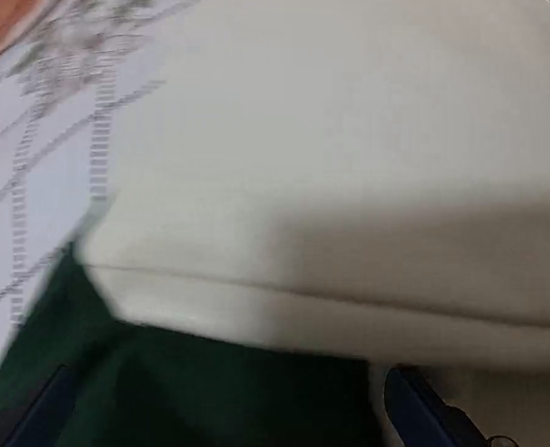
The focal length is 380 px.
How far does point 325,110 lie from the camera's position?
0.439 feet

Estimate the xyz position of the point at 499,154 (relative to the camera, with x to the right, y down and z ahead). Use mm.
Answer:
(79, -25, 115)

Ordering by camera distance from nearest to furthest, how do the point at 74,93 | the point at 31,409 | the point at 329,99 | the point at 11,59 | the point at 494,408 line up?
1. the point at 31,409
2. the point at 494,408
3. the point at 329,99
4. the point at 74,93
5. the point at 11,59

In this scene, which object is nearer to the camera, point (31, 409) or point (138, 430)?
point (31, 409)

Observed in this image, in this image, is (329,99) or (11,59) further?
(11,59)

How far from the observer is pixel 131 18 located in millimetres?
189

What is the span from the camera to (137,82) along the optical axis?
0.529 ft

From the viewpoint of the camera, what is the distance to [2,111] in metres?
0.19

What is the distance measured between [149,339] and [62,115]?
4.97 inches

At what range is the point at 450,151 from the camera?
119 millimetres

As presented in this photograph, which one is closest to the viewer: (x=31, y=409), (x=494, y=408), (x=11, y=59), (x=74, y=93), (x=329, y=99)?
(x=31, y=409)

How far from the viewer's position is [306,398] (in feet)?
0.35

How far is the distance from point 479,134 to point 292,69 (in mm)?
76

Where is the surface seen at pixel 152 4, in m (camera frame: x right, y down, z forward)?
(-0.067, -0.132, 0.190)

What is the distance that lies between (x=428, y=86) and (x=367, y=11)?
0.168 feet

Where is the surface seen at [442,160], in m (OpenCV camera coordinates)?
(0.056, -0.022, 0.118)

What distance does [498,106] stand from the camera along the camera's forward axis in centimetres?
12.1

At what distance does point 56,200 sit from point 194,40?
9.8cm

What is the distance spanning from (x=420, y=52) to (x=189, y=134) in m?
0.10

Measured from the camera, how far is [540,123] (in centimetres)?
11.6

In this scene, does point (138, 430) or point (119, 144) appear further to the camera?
point (119, 144)

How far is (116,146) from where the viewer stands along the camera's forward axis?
15.0 centimetres
